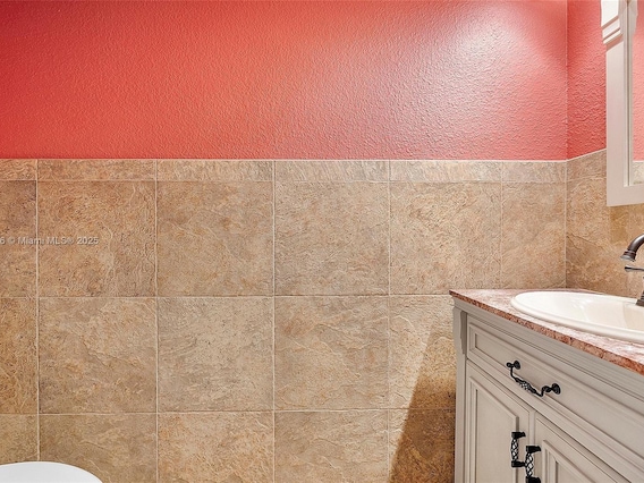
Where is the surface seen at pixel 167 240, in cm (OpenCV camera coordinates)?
(-58, 0, 184)

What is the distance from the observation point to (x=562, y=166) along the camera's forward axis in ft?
6.32

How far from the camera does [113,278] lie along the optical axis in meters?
1.83

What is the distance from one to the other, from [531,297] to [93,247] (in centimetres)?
151

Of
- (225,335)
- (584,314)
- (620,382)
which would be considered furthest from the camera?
(225,335)

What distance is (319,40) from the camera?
1.89 meters

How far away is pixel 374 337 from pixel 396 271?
261mm

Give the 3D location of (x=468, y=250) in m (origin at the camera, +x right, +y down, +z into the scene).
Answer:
(0.56, 0.03, 1.89)

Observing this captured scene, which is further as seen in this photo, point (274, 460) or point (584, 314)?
point (274, 460)

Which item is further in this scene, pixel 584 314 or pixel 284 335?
pixel 284 335

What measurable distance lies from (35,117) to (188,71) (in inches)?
23.3

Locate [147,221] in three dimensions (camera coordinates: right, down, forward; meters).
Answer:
(-0.65, -0.07, 1.84)

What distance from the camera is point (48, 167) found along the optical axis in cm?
182

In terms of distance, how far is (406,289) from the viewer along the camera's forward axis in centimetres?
188

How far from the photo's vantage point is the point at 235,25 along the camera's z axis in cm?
187

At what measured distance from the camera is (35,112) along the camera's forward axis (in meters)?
1.84

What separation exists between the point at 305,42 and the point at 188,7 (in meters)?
0.46

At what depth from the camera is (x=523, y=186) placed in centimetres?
191

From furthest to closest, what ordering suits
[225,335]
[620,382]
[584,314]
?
[225,335]
[584,314]
[620,382]

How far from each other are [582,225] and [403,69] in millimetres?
874

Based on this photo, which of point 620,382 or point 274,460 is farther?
point 274,460

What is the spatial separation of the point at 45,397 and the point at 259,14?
1636 millimetres

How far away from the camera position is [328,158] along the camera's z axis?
1.88m
